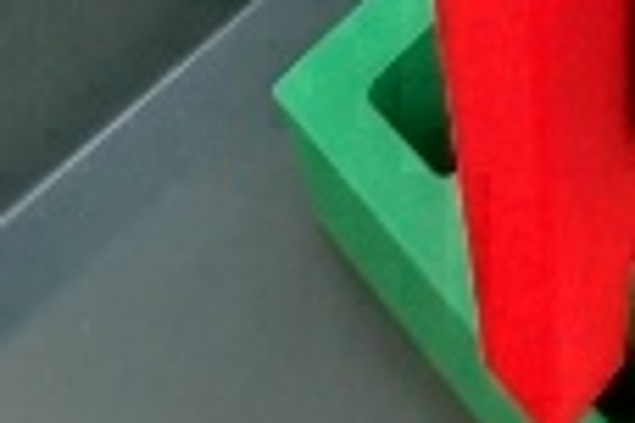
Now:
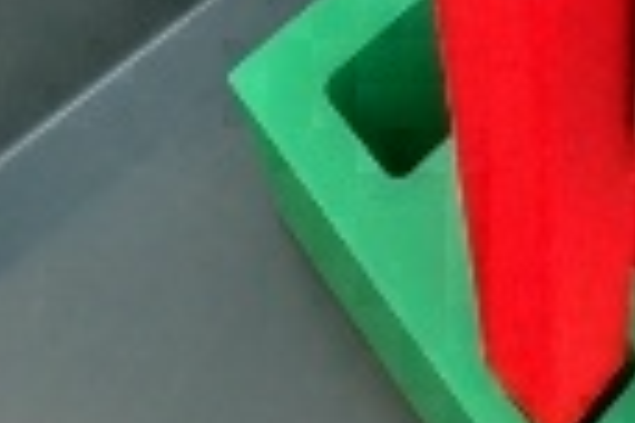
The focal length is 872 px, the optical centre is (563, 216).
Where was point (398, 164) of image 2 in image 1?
[443, 163]
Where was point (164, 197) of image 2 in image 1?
[203, 214]
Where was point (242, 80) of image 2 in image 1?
[286, 88]
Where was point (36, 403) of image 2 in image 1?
[90, 421]
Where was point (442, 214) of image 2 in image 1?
hidden
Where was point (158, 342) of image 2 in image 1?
[206, 354]
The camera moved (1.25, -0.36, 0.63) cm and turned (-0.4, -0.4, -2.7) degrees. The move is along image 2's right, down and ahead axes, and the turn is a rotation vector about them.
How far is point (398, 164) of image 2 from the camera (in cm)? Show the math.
Match in image 1: (443, 163)
Lens distortion: small, but non-square pixels can throw off triangulation
Estimated depth: about 27.5 cm
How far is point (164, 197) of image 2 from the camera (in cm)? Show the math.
Match in image 1: (203, 214)
Lens distortion: small
Without the rotation = (203, 214) rotated by (0.4, 0.4, 2.7) degrees = (211, 191)
Parallax in x = 211 - 164 = 47 px
Pixels from centre = 211 - 563 = -352 px
Depth = (focal length * move right - pixels from centre * move ahead) / parallax = (872 * 1.25 - (-352) * 0.63) / 47 = (1090 - (-221.76)) / 47 = 1311.76 / 47 = 27.9 cm
